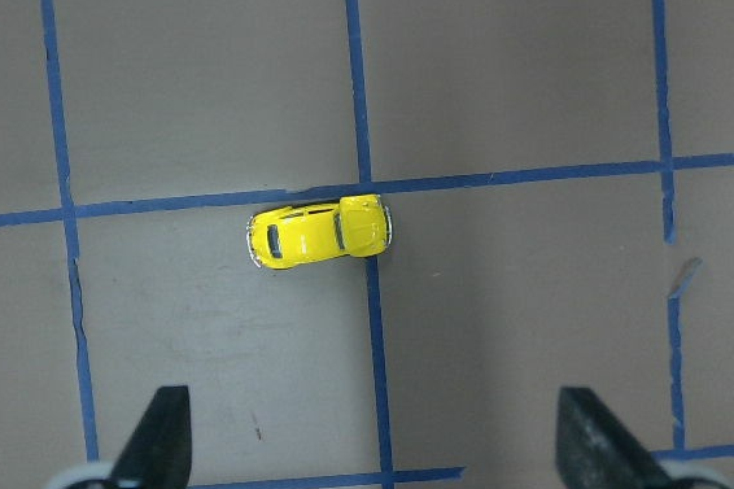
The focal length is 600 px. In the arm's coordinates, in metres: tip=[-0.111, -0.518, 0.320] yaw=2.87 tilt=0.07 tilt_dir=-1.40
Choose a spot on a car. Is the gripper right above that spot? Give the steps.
Car: pixel (319, 232)
Going straight down, the gripper lands at: (350, 243)
Offset right in the picture ≈ -0.022 m
Offset up in the picture ≈ 0.009 m
Picture right, in the arm's axes = (cos(yaw), sin(yaw)) = (cos(2.87), sin(2.87)) = (-0.963, 0.268)
Picture up, in the arm's axes = (-sin(yaw), cos(yaw)) = (-0.268, -0.963)
Move = offset right * picture right + offset up * picture up = -0.022 * (-0.963, 0.268) + 0.009 * (-0.268, -0.963) = (0.019, -0.015) m
Goal = tip + move = (-0.111, -0.518) + (0.019, -0.015) = (-0.092, -0.533) m
Distance to move = sqrt(0.019^2 + (-0.015)^2) = 0.024 m
Lined up (within 0.02 m)? 0.024 >= 0.02, so no
